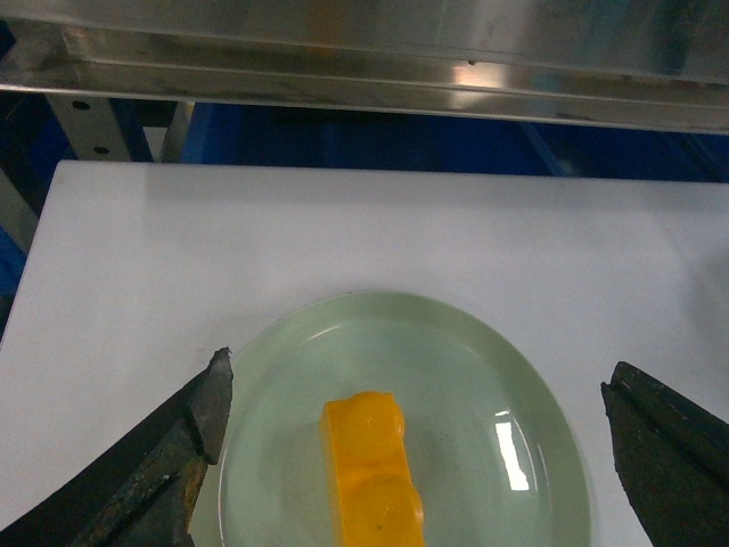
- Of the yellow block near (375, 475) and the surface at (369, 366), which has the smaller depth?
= yellow block near (375, 475)
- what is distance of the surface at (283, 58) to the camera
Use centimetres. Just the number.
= 23.4
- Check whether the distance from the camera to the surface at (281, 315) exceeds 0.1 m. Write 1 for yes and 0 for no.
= 1
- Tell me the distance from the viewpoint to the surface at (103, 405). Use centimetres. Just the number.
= 21.6
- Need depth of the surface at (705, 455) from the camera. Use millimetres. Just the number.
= 75
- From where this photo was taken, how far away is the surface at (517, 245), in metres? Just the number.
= 0.308
